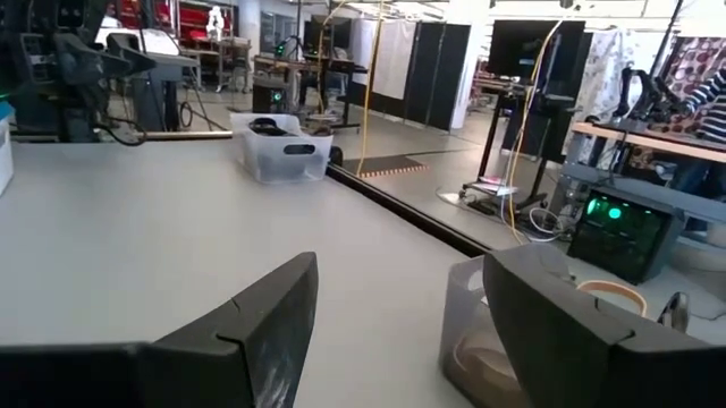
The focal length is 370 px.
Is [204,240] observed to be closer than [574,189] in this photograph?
Yes

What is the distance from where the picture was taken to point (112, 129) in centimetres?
66.9

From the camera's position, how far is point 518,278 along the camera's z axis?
0.088 meters

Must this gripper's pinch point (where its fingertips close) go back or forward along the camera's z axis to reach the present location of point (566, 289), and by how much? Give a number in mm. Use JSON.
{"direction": "back", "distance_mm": 30}

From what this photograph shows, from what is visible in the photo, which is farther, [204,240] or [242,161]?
[242,161]

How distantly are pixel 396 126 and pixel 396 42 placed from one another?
117.7 cm

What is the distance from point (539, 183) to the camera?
10.672 ft

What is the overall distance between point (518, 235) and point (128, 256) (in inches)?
108.90

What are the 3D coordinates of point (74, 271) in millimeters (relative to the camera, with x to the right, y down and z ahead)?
(-275, 61, 342)

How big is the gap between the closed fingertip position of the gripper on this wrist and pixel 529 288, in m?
0.037

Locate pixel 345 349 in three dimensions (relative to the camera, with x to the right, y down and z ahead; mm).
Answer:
(-19, 115, 297)

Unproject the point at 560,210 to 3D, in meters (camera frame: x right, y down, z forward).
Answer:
(1.605, 0.035, 3.079)

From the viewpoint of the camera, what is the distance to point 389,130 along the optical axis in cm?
533.8

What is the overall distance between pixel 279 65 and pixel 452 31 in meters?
2.381

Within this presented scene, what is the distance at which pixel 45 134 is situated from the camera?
623 millimetres

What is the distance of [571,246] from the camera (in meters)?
2.681

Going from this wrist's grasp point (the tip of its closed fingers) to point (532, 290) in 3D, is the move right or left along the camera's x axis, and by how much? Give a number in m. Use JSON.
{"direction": "right", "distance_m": 0.026}

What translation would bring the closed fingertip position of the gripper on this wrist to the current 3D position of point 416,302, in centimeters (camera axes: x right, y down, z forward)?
(3.8, 7.8, 26.2)

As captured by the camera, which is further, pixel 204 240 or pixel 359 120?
pixel 359 120

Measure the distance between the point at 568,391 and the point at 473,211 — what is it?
10.289 ft

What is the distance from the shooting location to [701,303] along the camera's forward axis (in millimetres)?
2186

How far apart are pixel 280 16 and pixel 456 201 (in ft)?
10.617

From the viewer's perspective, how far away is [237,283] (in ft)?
1.178

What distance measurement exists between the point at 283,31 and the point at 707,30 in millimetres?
4180

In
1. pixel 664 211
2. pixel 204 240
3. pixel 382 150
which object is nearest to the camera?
pixel 204 240

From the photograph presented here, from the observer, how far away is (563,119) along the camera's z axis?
10.444 ft

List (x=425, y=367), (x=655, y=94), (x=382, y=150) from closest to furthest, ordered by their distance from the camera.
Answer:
(x=425, y=367) < (x=655, y=94) < (x=382, y=150)
